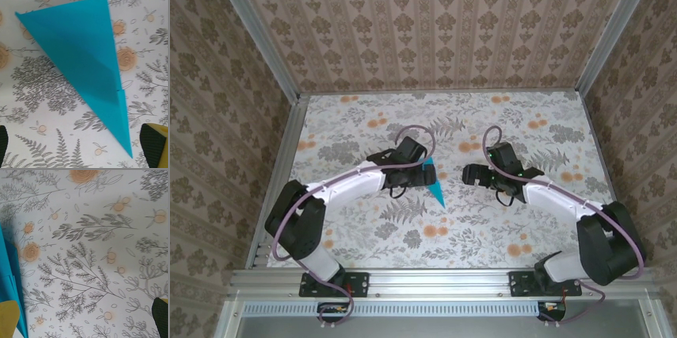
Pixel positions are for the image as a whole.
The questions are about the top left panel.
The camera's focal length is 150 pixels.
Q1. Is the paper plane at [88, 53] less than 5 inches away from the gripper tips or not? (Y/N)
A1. Y

